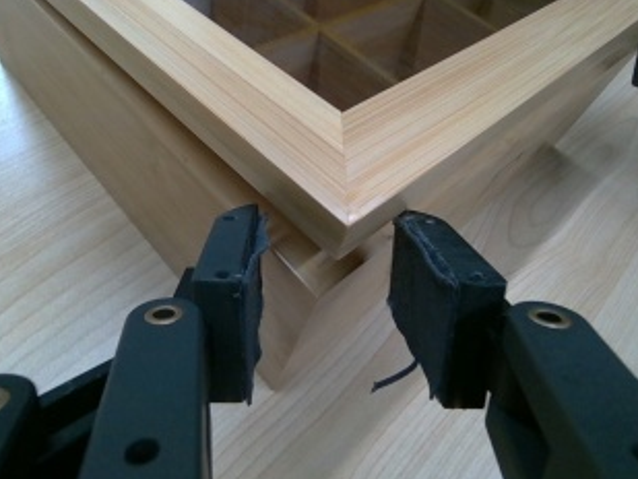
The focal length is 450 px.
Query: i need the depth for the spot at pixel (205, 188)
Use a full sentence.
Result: In camera coordinates, the spot at pixel (205, 188) has a depth of 10.8 centimeters.
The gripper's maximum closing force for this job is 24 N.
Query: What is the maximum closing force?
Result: The maximum closing force is 24 N.
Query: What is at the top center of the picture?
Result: A wooden box with compartments
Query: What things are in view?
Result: Wooden box, black gripper fingers, wood-grain surface
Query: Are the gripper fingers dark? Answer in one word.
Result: Yes
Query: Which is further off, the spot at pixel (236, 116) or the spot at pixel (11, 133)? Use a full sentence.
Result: From the camera's viewpoint, the farther of the spot at pixel (236, 116) and the spot at pixel (11, 133) is the spot at pixel (11, 133).
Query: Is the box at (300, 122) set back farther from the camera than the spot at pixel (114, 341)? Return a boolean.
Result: False
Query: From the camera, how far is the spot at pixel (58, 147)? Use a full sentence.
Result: The spot at pixel (58, 147) sits 20.3 centimeters from the camera.
